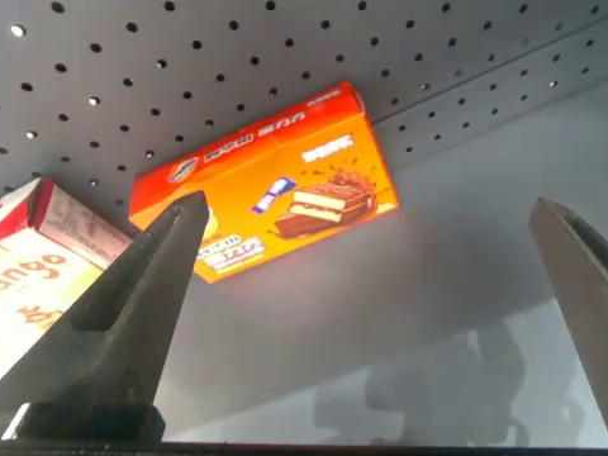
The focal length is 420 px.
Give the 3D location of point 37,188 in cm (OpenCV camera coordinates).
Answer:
(-17.7, -2.7, 29.0)

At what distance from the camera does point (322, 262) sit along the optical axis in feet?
1.088

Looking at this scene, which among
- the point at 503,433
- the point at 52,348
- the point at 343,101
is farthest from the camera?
the point at 343,101

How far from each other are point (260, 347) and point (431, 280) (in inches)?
5.27

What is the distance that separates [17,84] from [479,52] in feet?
0.960

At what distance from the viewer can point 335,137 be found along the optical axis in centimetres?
27.0

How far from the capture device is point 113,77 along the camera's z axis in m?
0.258

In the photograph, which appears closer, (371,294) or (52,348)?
(52,348)

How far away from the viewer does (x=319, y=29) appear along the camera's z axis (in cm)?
25.9

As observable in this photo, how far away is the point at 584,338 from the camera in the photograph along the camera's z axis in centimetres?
9.3

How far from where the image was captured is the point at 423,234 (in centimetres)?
30.9

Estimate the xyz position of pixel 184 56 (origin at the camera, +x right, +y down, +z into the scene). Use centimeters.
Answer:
(-7.1, -10.3, 25.7)

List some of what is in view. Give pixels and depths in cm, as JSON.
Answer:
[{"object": "orange wafer box", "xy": [267, 177], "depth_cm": 28.7}]

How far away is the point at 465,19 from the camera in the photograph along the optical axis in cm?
26.8

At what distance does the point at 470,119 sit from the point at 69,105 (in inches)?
11.20

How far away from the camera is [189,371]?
323 millimetres

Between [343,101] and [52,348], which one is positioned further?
[343,101]

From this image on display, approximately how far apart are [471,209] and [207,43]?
8.40 inches
